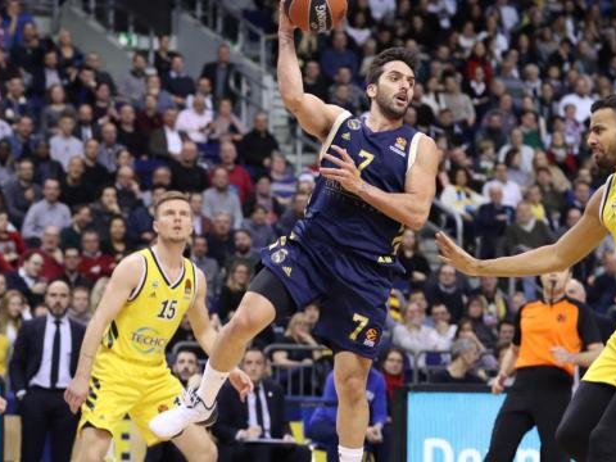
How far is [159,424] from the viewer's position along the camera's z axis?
28.3 ft

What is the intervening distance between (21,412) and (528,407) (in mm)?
4629

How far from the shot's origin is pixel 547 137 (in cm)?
2187

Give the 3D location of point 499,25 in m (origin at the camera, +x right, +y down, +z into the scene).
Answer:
(3.23, -3.46, 24.02)

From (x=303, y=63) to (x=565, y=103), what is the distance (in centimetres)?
444

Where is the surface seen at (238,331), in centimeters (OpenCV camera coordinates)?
(-38, 55, 786)

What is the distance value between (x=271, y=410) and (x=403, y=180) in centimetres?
556

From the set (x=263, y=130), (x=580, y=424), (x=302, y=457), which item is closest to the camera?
(x=580, y=424)

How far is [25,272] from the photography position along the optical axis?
587 inches

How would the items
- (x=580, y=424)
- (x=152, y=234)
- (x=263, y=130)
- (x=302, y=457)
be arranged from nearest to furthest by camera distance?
(x=580, y=424), (x=302, y=457), (x=152, y=234), (x=263, y=130)

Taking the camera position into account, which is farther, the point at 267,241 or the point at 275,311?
the point at 267,241

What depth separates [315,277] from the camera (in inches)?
313

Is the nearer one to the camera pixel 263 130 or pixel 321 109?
pixel 321 109

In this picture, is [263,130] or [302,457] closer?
[302,457]

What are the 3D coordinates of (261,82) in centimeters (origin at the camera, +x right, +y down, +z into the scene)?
(-70, -223, 2149)

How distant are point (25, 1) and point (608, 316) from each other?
10057mm

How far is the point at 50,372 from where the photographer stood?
12920 mm

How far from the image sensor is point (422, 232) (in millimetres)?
19262

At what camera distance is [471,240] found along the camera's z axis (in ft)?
60.4

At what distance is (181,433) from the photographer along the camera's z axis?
919cm

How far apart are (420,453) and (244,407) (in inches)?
66.4

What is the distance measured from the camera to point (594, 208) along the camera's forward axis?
7906mm

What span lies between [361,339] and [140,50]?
13.9 metres
